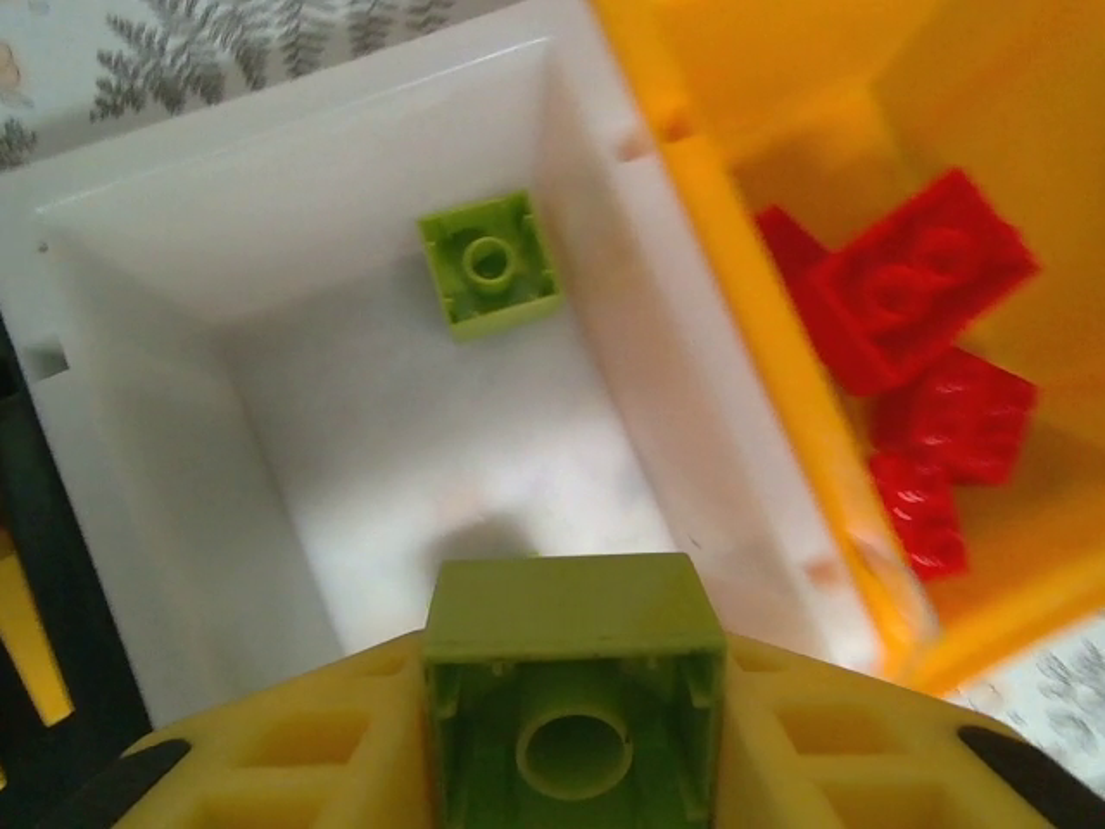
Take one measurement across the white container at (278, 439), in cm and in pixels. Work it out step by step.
Real size ≈ 11.9 cm
Opposite edges: (90, 546), (729, 317)
Apparent size = √((729 − 90)² + (546 − 317)²) = 679 px
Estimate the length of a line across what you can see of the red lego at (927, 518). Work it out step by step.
Real size ≈ 3.1 cm
Opposite edges: (900, 453), (950, 575)
Apparent size = √((950 − 900)² + (575 − 453)²) = 132 px
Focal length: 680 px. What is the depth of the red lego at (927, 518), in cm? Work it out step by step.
Distance = focal length × real size / apparent size = 680 × 3.1 / 132 = 16.0 cm
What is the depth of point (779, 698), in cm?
7.0
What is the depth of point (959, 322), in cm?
15.3
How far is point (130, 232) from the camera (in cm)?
13.1
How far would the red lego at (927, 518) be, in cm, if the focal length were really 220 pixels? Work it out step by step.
Distance = focal length × real size / apparent size = 220 × 3.1 / 132 = 5.2 cm
